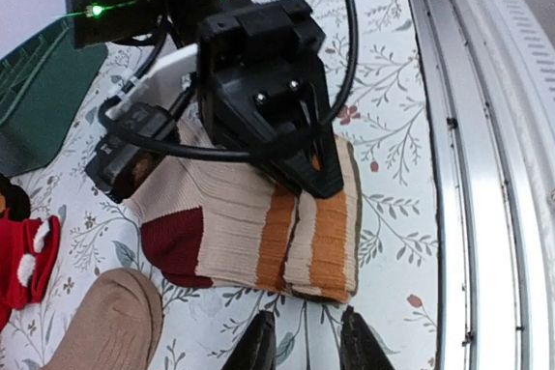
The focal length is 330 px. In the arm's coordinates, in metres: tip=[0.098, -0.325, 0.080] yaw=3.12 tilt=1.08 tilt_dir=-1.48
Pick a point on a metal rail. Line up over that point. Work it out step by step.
Metal rail: at (503, 175)
Going straight down, the gripper lands at: (337, 341)
Error right in the picture ≈ 0.109 m
Error up in the picture ≈ 0.084 m
Picture right, in the arm's axes = (cos(yaw), sin(yaw)) = (cos(3.12), sin(3.12)) = (-1.000, 0.022)
Picture up, in the arm's axes = (-sin(yaw), cos(yaw)) = (-0.022, -1.000)
Move = error right · picture right + error up · picture up = 0.109 · (-1.000, 0.022) + 0.084 · (-0.022, -1.000) = (-0.111, -0.082) m
Target = tip + move = (0.098, -0.325) + (-0.111, -0.082) = (-0.013, -0.407) m
Length of the move = √((-0.111)² + (-0.082)²) = 0.138 m
Lined up before the move (within 0.02 m)? 0.138 ≥ 0.02, so no
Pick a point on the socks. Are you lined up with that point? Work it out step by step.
Socks: at (243, 227)
Going straight down, the gripper lands at: (337, 341)
Error right in the picture ≈ -0.054 m
Error up in the picture ≈ 0.068 m
Picture right, in the arm's axes = (cos(yaw), sin(yaw)) = (cos(3.12), sin(3.12)) = (-1.000, 0.022)
Picture up, in the arm's axes = (-sin(yaw), cos(yaw)) = (-0.022, -1.000)
Move = error right · picture right + error up · picture up = -0.054 · (-1.000, 0.022) + 0.068 · (-0.022, -1.000) = (0.053, -0.069) m
Target = tip + move = (0.098, -0.325) + (0.053, -0.069) = (0.151, -0.394) m
Length of the move = √(0.053² + (-0.069)²) = 0.087 m
Lined up (within 0.02 m)? 0.087 ≥ 0.02, so no
